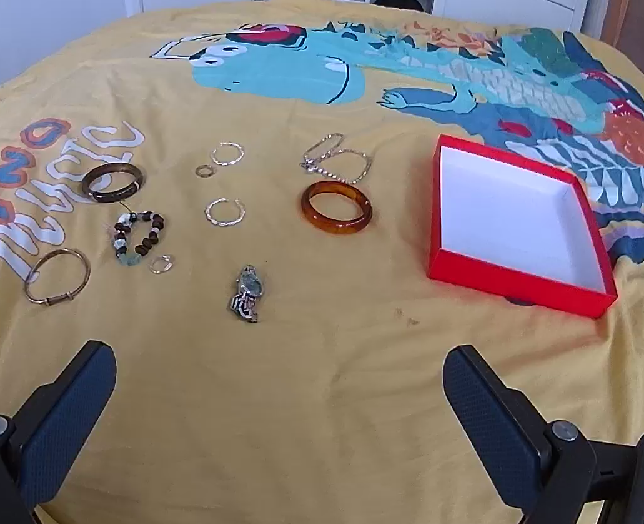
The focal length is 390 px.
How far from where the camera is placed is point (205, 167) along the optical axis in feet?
1.400

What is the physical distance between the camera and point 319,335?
295mm

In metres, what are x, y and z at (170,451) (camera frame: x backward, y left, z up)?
(-0.216, 0.095, -0.126)

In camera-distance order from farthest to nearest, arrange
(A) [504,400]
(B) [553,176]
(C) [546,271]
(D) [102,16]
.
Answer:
(D) [102,16]
(B) [553,176]
(C) [546,271]
(A) [504,400]

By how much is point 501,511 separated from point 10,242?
19.49 inches

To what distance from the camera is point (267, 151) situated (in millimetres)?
456

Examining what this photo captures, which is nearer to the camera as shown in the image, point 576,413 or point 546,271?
point 576,413

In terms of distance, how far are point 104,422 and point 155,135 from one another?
15.25 inches

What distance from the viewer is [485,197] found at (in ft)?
1.403

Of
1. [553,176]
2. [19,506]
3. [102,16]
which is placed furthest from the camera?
[102,16]

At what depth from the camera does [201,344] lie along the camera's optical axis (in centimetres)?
27.5

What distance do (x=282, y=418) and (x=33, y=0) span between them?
2075 mm

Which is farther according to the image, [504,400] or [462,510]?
[462,510]

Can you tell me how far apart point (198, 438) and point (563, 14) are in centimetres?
196.2

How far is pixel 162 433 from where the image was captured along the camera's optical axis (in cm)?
22.3

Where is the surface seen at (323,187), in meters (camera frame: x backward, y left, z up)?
(-0.416, -0.003, 0.081)

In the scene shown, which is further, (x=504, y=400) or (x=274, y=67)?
(x=274, y=67)

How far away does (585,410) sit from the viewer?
25.6cm

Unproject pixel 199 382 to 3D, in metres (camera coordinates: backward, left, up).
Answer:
(-0.254, 0.084, -0.087)

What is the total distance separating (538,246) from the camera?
1.269 ft

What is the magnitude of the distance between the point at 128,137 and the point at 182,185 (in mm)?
148

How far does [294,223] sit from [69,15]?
6.849ft

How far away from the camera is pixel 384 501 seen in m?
0.211
